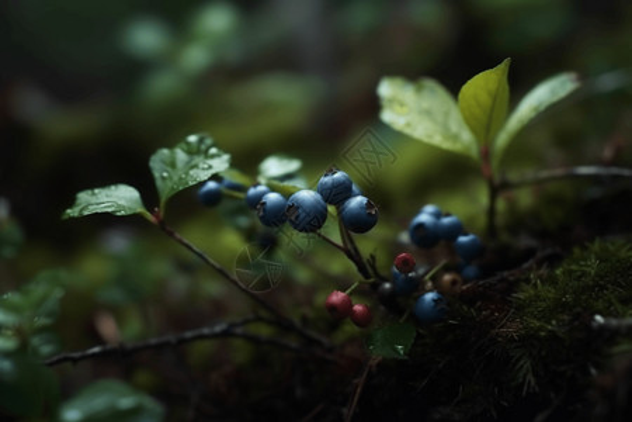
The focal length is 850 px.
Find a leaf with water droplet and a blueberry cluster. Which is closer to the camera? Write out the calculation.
Leaf with water droplet: pixel (426, 114), depth: about 22.1 cm
Blueberry cluster: pixel (448, 232), depth: about 19.8 cm
Compare the depths: 19.8 < 22.1
Answer: blueberry cluster
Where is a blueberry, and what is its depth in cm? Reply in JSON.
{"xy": [306, 211], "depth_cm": 17.6}
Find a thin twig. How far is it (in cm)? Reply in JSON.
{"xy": [186, 339], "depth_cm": 20.8}
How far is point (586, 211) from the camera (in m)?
0.242
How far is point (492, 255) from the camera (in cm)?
21.9
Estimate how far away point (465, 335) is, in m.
0.186
